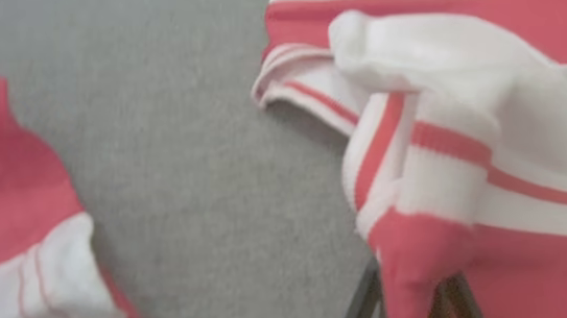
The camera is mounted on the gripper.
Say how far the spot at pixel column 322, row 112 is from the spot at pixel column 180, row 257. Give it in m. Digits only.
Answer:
0.063
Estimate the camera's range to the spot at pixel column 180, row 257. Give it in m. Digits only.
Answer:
0.155
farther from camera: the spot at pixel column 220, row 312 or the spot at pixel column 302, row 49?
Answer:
spot at pixel column 302, row 49
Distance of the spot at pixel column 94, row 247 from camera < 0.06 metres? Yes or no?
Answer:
No.
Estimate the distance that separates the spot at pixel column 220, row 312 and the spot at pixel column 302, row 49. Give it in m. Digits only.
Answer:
0.096
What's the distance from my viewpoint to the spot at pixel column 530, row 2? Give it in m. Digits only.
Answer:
0.235
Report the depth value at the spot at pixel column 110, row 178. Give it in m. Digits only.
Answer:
0.182
